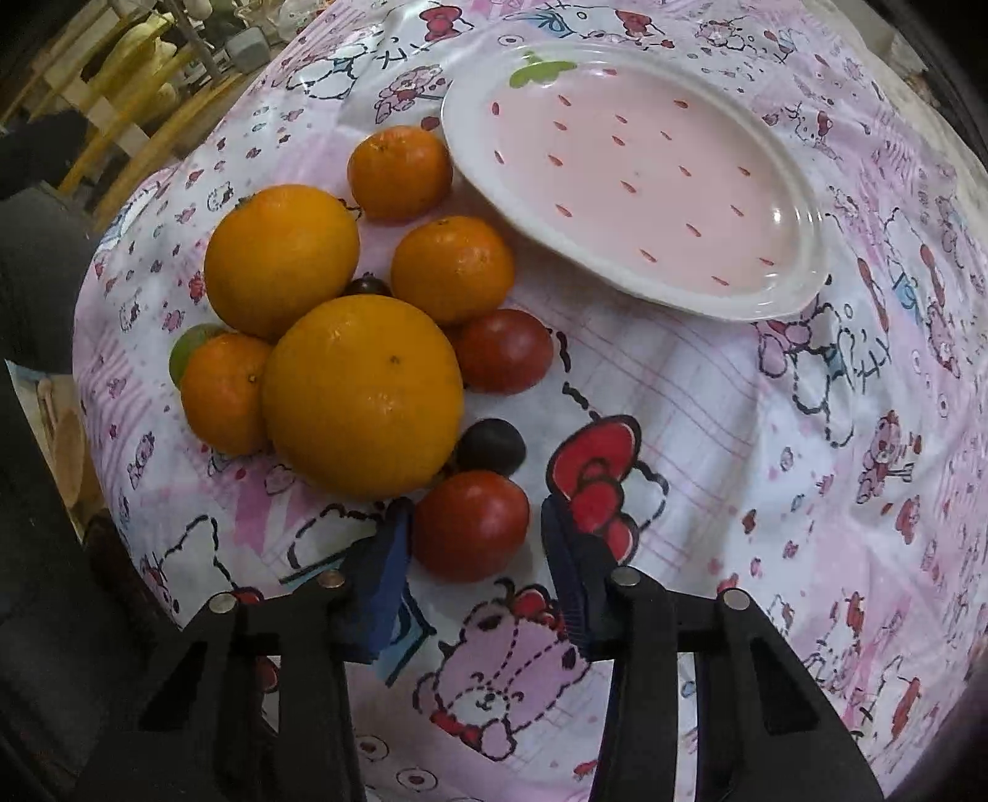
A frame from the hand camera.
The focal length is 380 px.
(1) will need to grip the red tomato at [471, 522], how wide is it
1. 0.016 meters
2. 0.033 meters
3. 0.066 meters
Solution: 2
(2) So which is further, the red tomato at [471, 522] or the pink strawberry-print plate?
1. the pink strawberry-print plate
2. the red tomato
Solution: 1
